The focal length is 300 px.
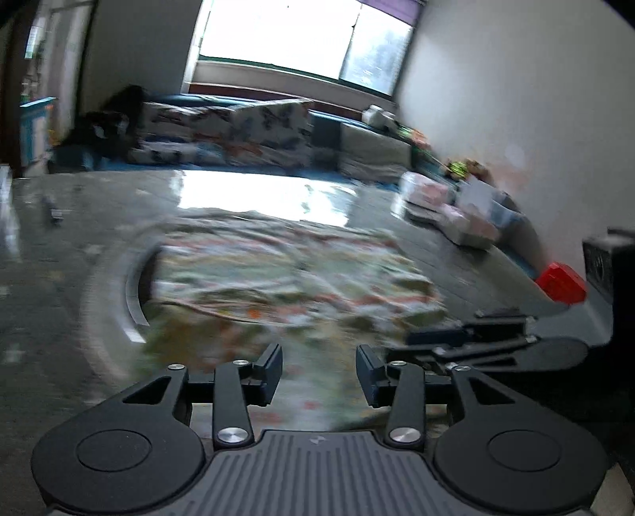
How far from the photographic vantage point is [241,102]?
165.9 cm

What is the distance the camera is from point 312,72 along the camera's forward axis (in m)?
2.342

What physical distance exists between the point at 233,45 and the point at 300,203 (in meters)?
2.549

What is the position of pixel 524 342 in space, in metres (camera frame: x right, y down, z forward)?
(0.125, 0.039, 0.144)

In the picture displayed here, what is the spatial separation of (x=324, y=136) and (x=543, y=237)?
65.35 inches

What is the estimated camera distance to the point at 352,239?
43.0 cm

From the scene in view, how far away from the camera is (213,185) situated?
483 millimetres

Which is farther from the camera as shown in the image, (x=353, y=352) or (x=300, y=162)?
(x=300, y=162)

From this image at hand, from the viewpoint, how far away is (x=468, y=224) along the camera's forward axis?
0.523 meters

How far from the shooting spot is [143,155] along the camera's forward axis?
1323 mm

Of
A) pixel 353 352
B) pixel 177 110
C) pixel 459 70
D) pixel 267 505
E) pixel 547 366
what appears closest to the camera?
pixel 267 505

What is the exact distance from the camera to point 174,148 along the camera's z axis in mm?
1407

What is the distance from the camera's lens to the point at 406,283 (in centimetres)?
36.0

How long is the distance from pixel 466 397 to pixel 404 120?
3.190 metres

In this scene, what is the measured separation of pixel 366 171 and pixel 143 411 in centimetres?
211.8

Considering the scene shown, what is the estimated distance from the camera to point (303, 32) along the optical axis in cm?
204.6

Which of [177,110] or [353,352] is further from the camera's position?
[177,110]

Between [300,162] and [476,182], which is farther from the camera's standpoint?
[300,162]

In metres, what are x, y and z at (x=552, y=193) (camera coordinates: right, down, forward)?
(1.484, -0.547, 1.376)

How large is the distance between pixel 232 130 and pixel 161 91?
62.9 cm

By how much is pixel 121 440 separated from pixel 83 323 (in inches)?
8.40

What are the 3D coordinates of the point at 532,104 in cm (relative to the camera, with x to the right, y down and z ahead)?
(148.6, -121.4, 136.6)

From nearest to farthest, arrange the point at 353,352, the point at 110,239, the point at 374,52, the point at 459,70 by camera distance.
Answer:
the point at 353,352 < the point at 110,239 < the point at 459,70 < the point at 374,52
